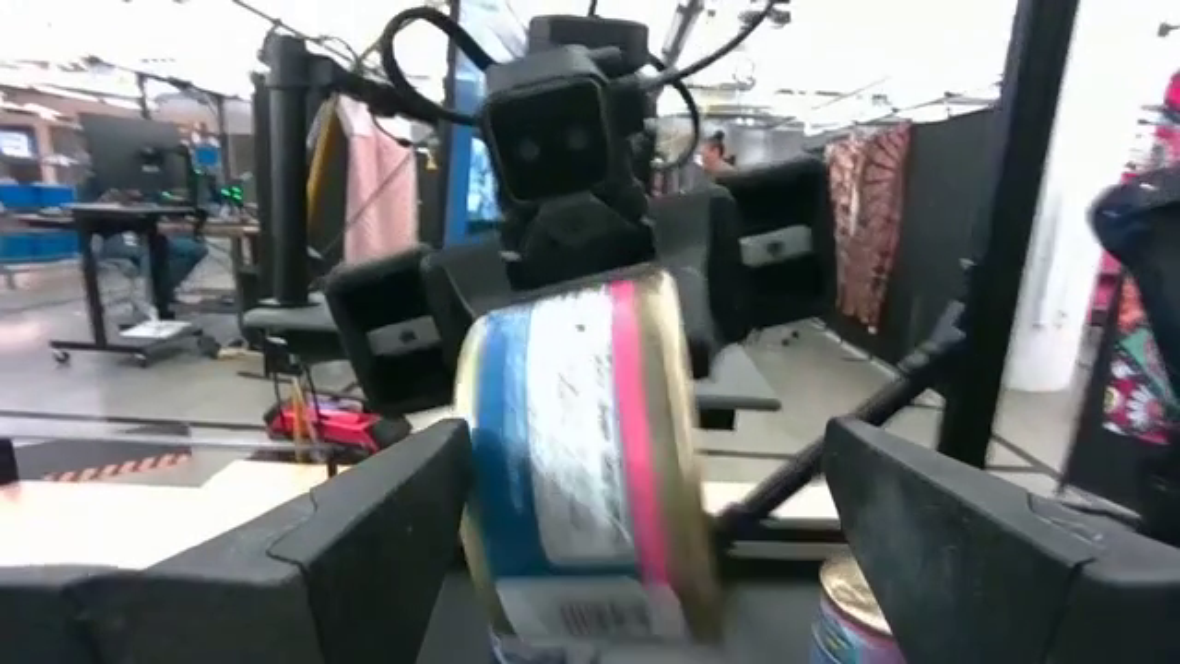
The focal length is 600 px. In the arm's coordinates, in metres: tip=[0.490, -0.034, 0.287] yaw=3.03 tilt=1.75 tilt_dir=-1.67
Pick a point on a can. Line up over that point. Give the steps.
Can: at (581, 460)
Going straight down, the gripper lands at: (650, 441)
Error right in the image ≈ -0.013 m
Error up in the image ≈ -0.004 m
Image right, in the arm's axes = (cos(yaw), sin(yaw)) = (cos(3.03), sin(3.03)) = (-0.994, 0.111)
Image up, in the arm's axes = (-sin(yaw), cos(yaw)) = (-0.111, -0.994)
Move = error right × image right + error up × image up = -0.013 × (-0.994, 0.111) + (-0.004) × (-0.111, -0.994) = (0.013, 0.003) m
Goal = tip + move = (0.490, -0.034) + (0.013, 0.003) = (0.503, -0.031) m
Distance to move = √(0.013² + 0.003²) = 0.013 m
Lined up before the move (within 0.02 m)? 0.013 < 0.02, so yes
